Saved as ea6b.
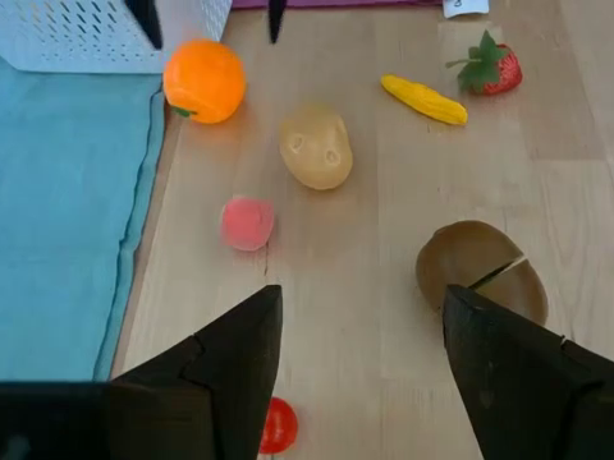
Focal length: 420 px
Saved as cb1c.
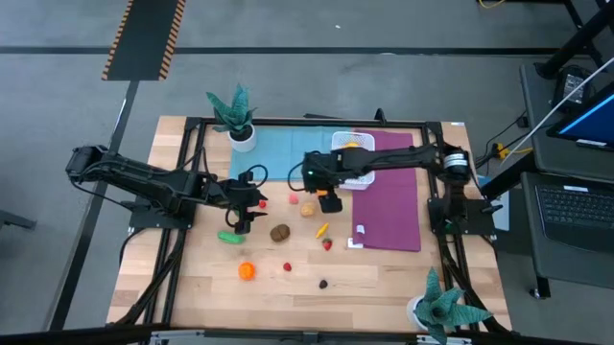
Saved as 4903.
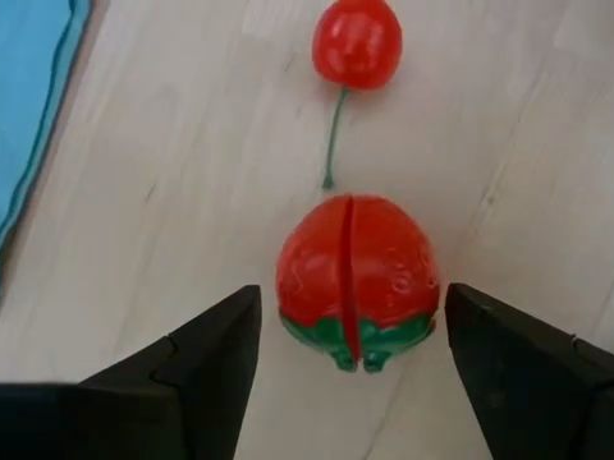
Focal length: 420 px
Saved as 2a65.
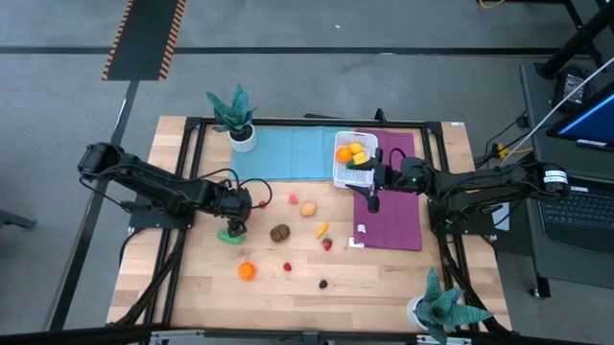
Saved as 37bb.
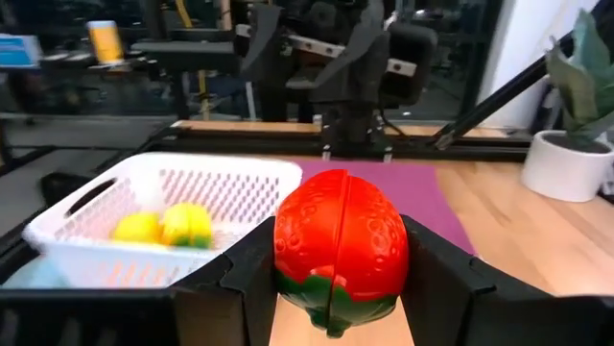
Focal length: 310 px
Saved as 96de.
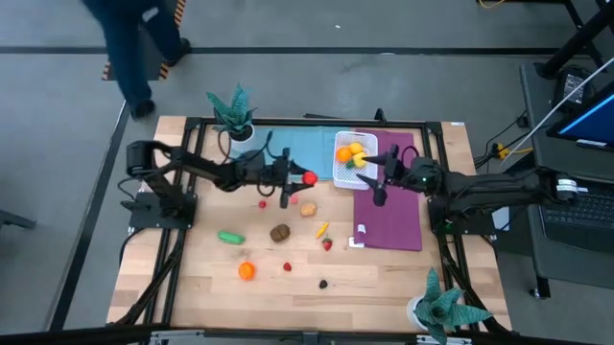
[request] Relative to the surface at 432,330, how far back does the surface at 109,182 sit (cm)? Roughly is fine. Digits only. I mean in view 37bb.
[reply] 22
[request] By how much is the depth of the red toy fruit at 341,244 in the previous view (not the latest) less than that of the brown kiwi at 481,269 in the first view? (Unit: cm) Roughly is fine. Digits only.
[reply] 11
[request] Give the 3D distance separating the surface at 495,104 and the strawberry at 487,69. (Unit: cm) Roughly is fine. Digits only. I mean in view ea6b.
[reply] 3
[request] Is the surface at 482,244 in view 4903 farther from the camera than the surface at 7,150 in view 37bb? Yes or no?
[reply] No
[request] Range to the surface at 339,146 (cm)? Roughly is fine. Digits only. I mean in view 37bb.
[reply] 53
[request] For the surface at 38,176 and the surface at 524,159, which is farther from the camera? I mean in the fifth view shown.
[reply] surface at 38,176
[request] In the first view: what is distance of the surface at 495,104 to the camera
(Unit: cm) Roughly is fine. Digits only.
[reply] 27
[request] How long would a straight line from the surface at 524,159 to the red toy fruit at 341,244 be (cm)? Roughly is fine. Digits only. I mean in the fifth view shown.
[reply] 59
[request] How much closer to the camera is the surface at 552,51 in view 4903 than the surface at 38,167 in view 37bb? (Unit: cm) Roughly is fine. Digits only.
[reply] 203
